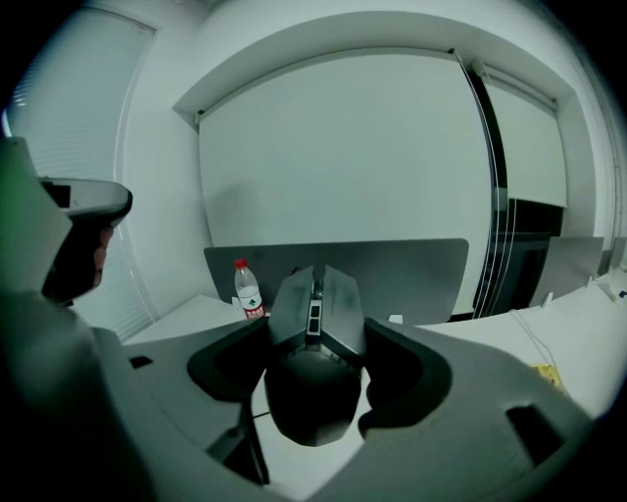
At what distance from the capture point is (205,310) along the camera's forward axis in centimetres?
49.2

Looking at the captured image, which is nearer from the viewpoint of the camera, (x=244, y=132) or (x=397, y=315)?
(x=397, y=315)

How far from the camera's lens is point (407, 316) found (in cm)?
32.1

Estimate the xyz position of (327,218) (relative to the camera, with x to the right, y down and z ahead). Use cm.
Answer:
(4.1, -10.1, 48.8)

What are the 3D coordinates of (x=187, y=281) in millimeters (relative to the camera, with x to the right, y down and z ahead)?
(-620, 163, 573)

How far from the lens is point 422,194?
0.383 metres

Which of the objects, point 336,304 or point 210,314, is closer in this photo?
point 336,304

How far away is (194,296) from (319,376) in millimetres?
818

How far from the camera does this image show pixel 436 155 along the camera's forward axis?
334 millimetres

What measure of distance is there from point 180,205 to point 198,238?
7.34 inches

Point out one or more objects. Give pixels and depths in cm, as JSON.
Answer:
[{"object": "computer mouse", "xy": [315, 310], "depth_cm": 10.0}]

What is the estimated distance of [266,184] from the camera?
20.20 inches

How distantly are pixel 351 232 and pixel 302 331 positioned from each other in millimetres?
429

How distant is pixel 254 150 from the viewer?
48.7 centimetres

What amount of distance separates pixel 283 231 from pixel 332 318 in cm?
48.6

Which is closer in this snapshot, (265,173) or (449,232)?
(449,232)

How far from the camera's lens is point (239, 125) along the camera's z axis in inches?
18.53

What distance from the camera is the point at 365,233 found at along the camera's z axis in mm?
468
